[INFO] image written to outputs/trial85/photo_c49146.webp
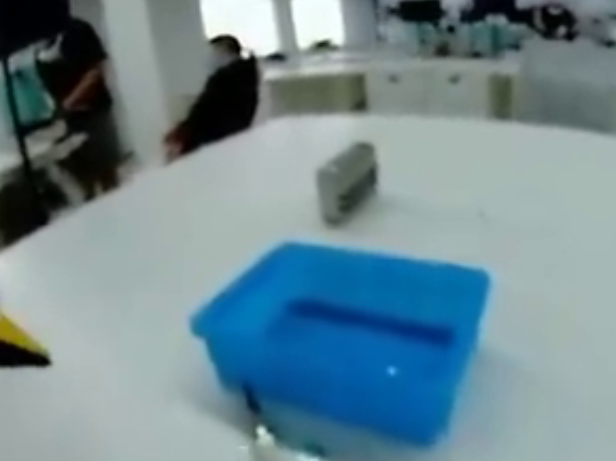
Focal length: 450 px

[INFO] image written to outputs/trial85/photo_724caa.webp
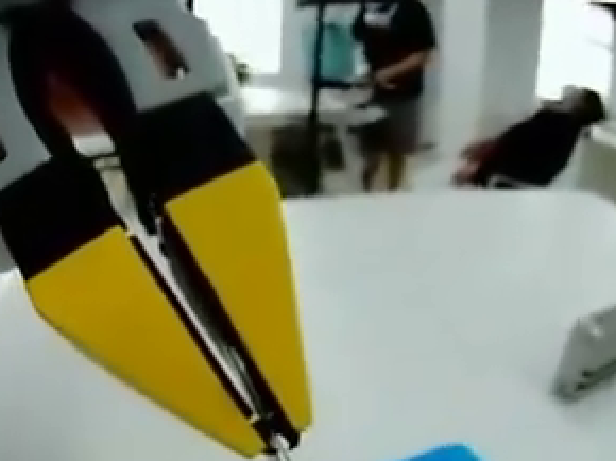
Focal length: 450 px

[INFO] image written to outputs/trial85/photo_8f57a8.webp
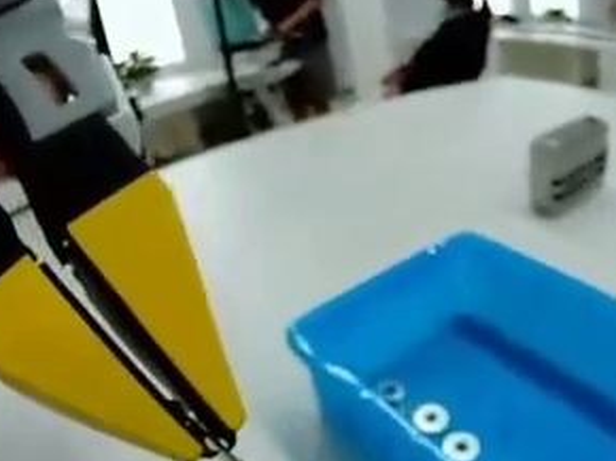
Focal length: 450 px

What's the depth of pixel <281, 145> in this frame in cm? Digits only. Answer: 67.7
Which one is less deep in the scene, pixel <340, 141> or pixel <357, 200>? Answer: pixel <357, 200>
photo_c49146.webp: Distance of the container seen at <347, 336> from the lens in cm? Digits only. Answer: 32.3
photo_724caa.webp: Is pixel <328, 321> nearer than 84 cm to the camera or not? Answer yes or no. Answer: yes
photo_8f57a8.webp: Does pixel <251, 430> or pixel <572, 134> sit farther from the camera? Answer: pixel <572, 134>
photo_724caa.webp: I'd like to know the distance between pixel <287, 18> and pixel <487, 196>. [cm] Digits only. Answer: 369.7
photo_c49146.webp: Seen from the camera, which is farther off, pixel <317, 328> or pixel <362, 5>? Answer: pixel <362, 5>
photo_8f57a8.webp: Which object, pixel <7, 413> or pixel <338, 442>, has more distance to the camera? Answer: pixel <7, 413>
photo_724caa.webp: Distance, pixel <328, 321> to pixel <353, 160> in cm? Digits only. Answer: 198.4
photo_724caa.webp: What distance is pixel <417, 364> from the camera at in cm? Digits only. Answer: 35.0
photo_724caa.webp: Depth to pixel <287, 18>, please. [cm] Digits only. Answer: 391.6
